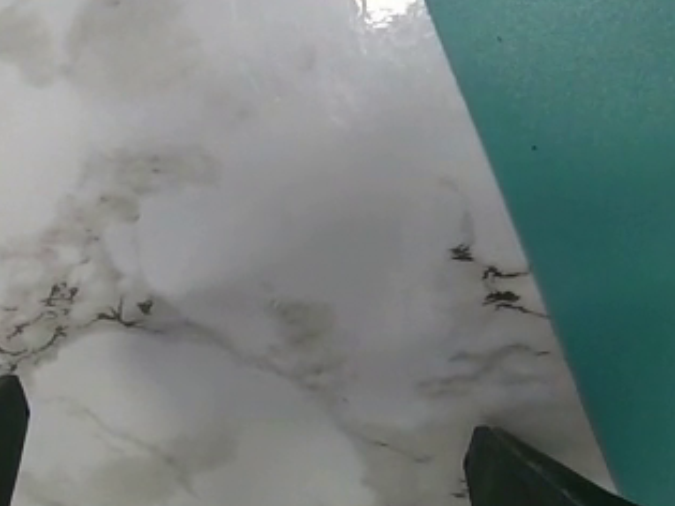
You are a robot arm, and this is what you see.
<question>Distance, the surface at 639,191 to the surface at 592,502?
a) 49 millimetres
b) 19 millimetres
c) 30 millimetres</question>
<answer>a</answer>
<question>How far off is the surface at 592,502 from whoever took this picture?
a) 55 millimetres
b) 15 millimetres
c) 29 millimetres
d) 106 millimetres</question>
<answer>d</answer>
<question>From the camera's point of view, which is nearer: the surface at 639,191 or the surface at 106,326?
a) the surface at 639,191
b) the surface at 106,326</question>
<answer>a</answer>
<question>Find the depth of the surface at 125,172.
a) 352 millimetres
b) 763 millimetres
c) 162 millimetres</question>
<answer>c</answer>
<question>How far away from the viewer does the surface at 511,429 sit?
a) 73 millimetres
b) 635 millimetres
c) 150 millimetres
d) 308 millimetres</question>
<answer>c</answer>
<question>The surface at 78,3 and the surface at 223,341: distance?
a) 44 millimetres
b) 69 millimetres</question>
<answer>b</answer>
